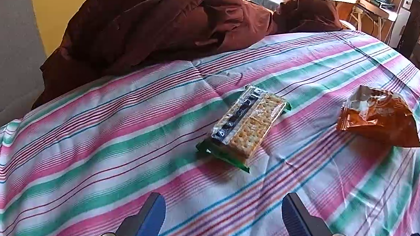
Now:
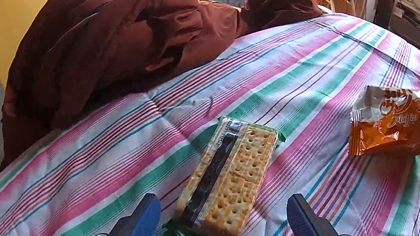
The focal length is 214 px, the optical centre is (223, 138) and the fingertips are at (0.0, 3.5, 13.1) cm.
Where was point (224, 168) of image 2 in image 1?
[246, 114]
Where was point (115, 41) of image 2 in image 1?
[181, 17]
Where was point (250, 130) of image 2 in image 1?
[268, 96]
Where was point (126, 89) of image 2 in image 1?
[173, 55]
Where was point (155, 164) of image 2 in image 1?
[195, 108]
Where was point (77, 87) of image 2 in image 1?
[142, 45]
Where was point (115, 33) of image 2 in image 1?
[182, 12]
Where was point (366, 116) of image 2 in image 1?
[355, 107]
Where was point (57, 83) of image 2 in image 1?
[126, 38]
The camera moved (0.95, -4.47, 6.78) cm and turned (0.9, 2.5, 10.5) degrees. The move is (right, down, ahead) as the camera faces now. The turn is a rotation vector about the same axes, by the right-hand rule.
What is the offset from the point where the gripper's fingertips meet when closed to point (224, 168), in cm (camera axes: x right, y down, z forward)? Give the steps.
Match in image 1: (246, 114)
Lens distortion: small
With the camera's turn undone = (246, 114) rotated by (-0.9, -2.5, -10.5) degrees = (232, 115)
Shift in y = 115 - 168 = -53 px
Pixels from centre = 115 - 138 = -23 px
Depth = (focal length · move down - pixels from centre · move ahead) / shift = (214 · (-4.47) - (-23) · 6.78) / (-53) = (-956.58 - (-155.94)) / (-53) = -800.64 / (-53) = 15.1 cm
Right of the camera = (x - centre x) · depth / focal length = (224 - 223) · 15.1 / 214 = 0.1 cm
Down from the camera = (y - centre y) · depth / focal length = (168 - 138) · 15.1 / 214 = 2.1 cm
From the fingertips = (right, down, depth) - fingertips = (0.1, 2.1, 15.1) - (0.0, 3.5, 13.1) = (0.1, -1.4, 2.0) cm
Would closing now pinch that exact spot? no
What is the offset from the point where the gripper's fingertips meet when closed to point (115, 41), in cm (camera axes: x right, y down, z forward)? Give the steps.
Match in image 1: (181, 17)
Lens distortion: too large to triangulate
Depth by eye ≈ 16.0 cm
Right of the camera ≈ -9.7 cm
Down from the camera ≈ -8.7 cm
From the fingertips = (right, down, depth) - fingertips = (-9.7, -8.7, 16.0) - (0.0, 3.5, 13.1) = (-9.7, -12.2, 2.9) cm
Would closing now pinch that exact spot? no
